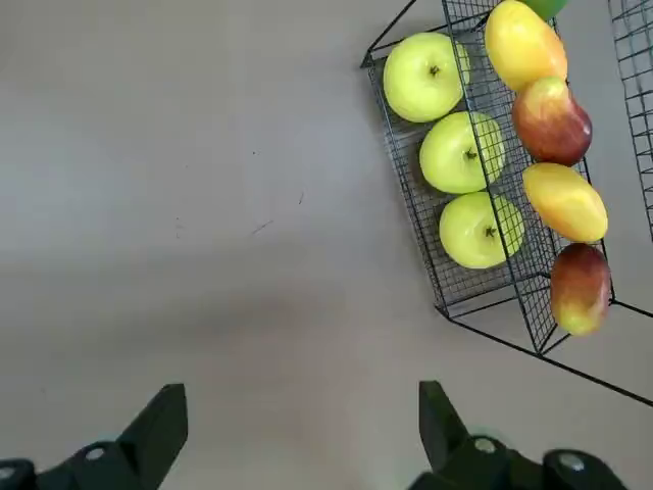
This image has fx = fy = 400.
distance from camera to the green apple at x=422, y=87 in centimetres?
The depth is 48.8 centimetres.
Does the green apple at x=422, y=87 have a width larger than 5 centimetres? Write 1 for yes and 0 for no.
1
